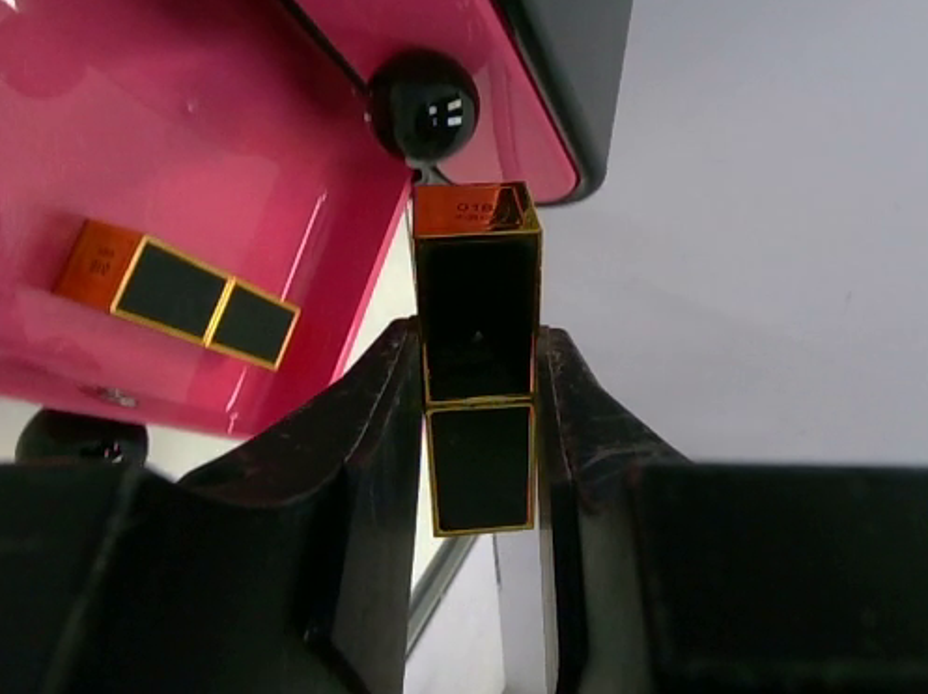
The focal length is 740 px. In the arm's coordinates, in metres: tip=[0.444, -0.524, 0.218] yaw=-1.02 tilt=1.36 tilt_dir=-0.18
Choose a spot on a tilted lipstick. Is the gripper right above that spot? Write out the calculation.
Tilted lipstick: at (477, 284)
Spot straight below the gripper: (30, 308)
Offset right in the picture: about -0.018 m (measured parallel to the ground, though from here the point appears right of the landing spot)
Offset up in the picture: about 0.012 m
Picture right, in the arm's axes = (cos(yaw), sin(yaw)) = (cos(-1.02), sin(-1.02)) = (0.523, -0.852)
Picture up, in the arm's axes = (-sin(yaw), cos(yaw)) = (0.852, 0.523)
Move = offset right * picture right + offset up * picture up = -0.018 * (0.523, -0.852) + 0.012 * (0.852, 0.523) = (0.001, 0.022) m
Target = tip + move = (0.444, -0.524) + (0.001, 0.022) = (0.445, -0.502) m
Length of the move = sqrt(0.001^2 + 0.022^2) = 0.022 m
Lined up (within 0.02 m)? 0.022 >= 0.02, so no
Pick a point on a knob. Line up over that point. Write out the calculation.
Knob: at (422, 107)
Spot straight below the gripper: (30, 308)
Offset right in the picture: about 0.034 m
Offset up in the picture: about 0.051 m
Picture right, in the arm's axes = (cos(yaw), sin(yaw)) = (cos(-1.02), sin(-1.02)) = (0.523, -0.852)
Picture up, in the arm's axes = (-sin(yaw), cos(yaw)) = (0.852, 0.523)
Move = offset right * picture right + offset up * picture up = 0.034 * (0.523, -0.852) + 0.051 * (0.852, 0.523) = (0.061, -0.002) m
Target = tip + move = (0.444, -0.524) + (0.061, -0.002) = (0.505, -0.526) m
Length of the move = sqrt(0.061^2 + (-0.002)^2) = 0.061 m
Lined up already (within 0.02 m)? 0.061 >= 0.02, so no
